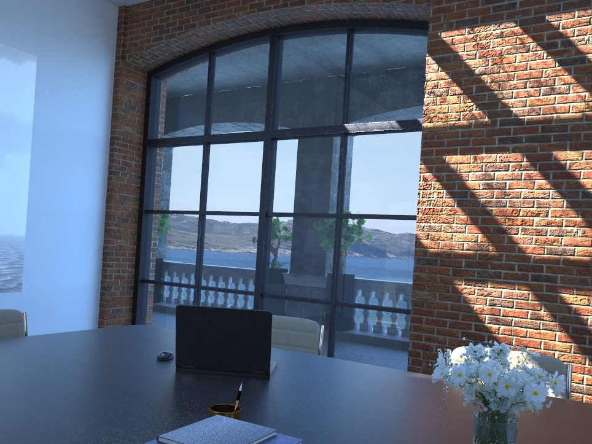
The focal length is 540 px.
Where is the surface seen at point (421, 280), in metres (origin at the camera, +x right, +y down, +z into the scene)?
(0.99, 0.46, 4.25)

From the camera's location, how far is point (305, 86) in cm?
554

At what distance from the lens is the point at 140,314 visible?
21.3ft

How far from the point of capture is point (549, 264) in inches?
149

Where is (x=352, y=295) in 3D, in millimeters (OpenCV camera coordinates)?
(528, 687, 5079)

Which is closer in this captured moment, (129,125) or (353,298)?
(353,298)

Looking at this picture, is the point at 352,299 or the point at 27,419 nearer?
the point at 27,419

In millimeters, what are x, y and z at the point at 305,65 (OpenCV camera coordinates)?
(97, -1571, 5554)

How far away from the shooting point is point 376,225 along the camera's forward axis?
16.4ft

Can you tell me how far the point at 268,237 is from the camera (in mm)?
5631

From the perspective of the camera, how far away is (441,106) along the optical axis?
4.28m

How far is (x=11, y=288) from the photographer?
533 cm

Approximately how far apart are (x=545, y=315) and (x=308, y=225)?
7.81 ft

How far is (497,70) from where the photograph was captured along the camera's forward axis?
4076 mm

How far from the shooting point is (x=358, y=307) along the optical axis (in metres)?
4.99

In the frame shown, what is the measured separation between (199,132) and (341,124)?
1.83 metres

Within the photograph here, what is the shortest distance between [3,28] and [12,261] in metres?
2.22

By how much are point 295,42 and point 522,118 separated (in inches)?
102

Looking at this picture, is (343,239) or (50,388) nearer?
(50,388)

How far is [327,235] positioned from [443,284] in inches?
56.5

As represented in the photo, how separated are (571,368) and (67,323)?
200 inches

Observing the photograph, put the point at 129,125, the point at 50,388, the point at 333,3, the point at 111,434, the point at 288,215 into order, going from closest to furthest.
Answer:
the point at 111,434 < the point at 50,388 < the point at 333,3 < the point at 288,215 < the point at 129,125

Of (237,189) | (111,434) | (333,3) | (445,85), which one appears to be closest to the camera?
(111,434)
